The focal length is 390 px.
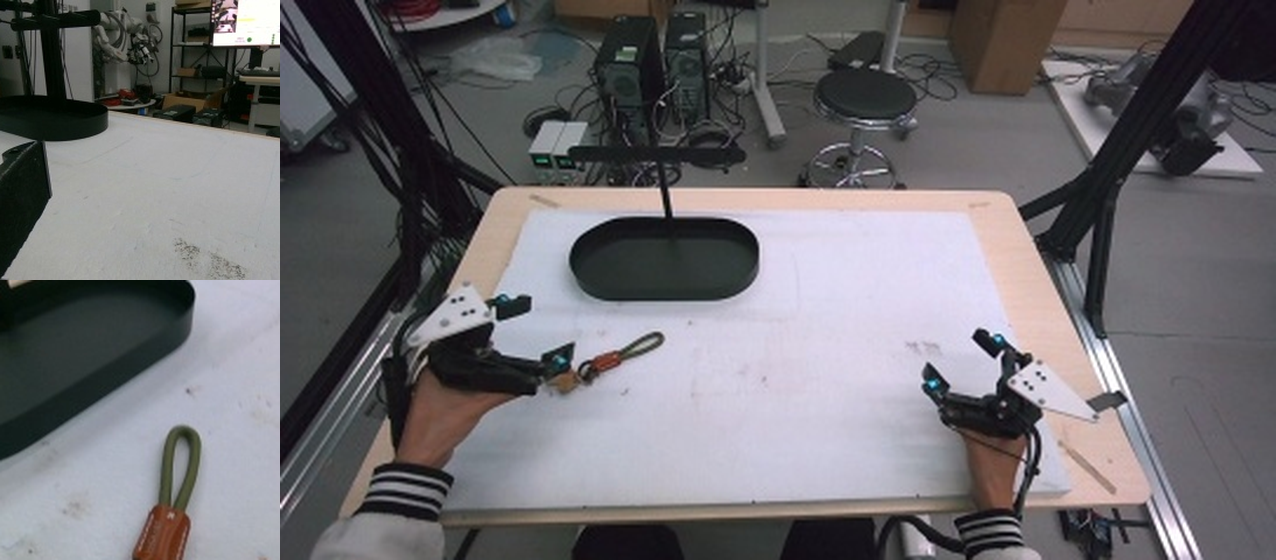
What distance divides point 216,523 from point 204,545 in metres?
0.015

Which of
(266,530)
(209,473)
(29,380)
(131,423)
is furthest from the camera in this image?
(29,380)

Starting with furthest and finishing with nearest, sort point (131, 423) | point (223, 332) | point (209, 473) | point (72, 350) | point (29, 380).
point (223, 332)
point (72, 350)
point (29, 380)
point (131, 423)
point (209, 473)

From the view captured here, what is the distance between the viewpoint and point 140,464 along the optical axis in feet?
0.821

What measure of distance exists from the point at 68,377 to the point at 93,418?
0.052 meters

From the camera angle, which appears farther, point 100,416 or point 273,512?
point 100,416

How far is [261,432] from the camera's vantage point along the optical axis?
27.2 centimetres

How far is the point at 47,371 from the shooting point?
316mm

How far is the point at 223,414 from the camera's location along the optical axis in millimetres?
285

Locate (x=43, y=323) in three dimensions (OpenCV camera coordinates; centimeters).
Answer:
(-9.5, -9.5, 37.1)

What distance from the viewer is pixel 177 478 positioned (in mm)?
243

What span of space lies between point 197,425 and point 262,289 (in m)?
0.234

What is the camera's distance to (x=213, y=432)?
271 millimetres

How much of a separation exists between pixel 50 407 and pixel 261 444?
14.2cm

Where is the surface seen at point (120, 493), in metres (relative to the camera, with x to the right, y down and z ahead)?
(-0.012, 0.044, 0.234)

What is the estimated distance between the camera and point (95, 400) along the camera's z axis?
11.33 inches

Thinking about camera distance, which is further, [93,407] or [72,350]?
[72,350]

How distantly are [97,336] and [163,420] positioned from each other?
121 mm

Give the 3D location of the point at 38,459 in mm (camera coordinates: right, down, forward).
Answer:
(-67, 25, 251)

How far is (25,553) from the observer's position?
20.6 cm

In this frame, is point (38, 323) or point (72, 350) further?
point (38, 323)

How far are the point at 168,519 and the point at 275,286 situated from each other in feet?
1.095

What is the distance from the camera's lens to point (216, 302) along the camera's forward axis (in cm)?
40.6
